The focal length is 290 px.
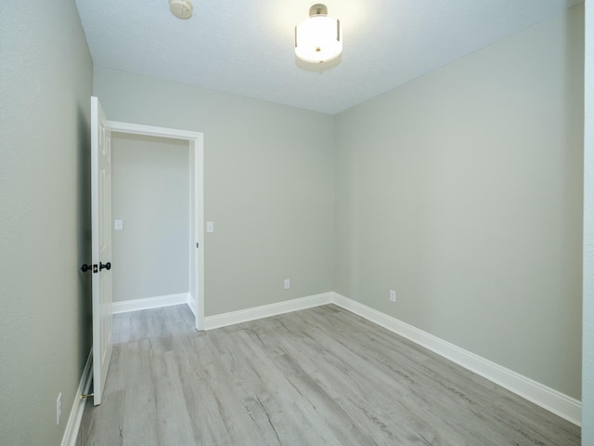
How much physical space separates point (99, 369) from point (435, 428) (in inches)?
87.1

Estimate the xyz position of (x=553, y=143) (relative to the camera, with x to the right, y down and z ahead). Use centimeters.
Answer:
(172, -53, 196)

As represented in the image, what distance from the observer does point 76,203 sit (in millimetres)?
1910

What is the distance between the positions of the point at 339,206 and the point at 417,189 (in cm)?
125

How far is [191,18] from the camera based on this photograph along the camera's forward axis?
1.98 metres

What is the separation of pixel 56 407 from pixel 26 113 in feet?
4.43

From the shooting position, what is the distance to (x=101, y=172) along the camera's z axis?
210cm

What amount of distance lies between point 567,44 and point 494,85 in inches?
17.7

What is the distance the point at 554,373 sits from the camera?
1.96 m

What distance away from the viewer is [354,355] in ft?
8.83

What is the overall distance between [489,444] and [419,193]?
6.48 ft

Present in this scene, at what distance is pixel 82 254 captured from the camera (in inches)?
81.7

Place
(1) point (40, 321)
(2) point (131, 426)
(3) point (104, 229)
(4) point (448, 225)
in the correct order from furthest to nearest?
1. (4) point (448, 225)
2. (3) point (104, 229)
3. (2) point (131, 426)
4. (1) point (40, 321)

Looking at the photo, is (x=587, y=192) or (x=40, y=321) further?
(x=40, y=321)

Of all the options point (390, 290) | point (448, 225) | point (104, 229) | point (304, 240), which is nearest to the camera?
point (104, 229)

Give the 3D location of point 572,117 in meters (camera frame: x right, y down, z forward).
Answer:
(1.76, -0.67, 1.86)

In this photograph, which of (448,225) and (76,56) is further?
(448,225)

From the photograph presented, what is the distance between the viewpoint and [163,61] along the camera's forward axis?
2586 millimetres

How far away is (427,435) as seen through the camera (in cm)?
175

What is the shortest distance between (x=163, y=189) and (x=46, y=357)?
2.97 meters

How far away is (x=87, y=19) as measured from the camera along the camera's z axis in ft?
6.64

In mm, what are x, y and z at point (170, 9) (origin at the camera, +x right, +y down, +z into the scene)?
(-824, -1385, 1896)

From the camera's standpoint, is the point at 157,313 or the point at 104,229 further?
the point at 157,313
